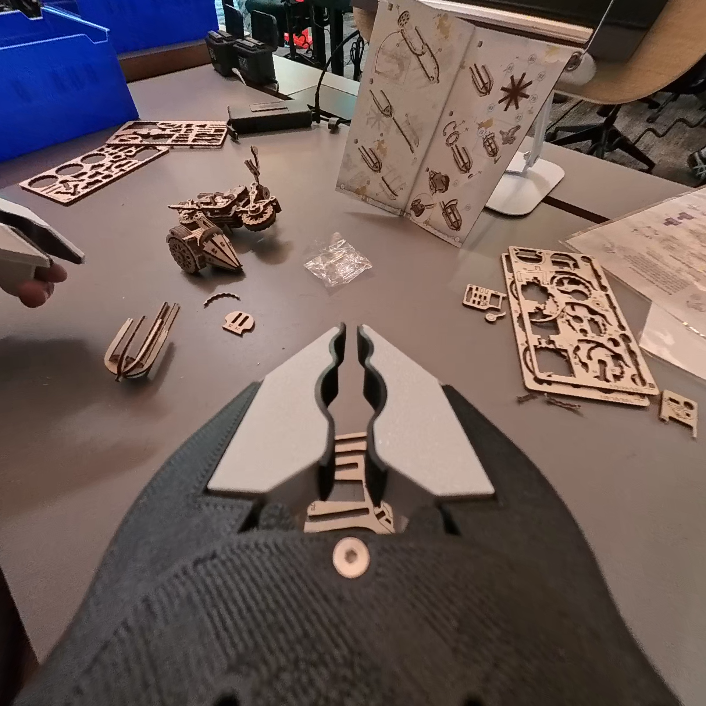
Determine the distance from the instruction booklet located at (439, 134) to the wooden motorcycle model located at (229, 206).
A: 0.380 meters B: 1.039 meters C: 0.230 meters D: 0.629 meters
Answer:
C: 0.230 meters
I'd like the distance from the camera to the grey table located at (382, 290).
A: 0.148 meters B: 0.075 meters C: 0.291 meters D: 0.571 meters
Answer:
C: 0.291 meters
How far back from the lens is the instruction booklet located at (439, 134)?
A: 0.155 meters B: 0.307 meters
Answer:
B: 0.307 meters
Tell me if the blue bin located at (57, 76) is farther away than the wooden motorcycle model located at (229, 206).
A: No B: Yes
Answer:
B: Yes
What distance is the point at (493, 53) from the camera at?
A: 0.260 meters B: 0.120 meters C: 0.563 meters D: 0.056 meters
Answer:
A: 0.260 meters
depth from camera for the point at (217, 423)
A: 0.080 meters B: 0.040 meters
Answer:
A: 0.080 meters
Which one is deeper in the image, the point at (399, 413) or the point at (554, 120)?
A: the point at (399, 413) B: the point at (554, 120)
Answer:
B: the point at (554, 120)
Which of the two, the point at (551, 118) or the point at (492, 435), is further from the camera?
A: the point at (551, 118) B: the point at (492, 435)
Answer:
A: the point at (551, 118)
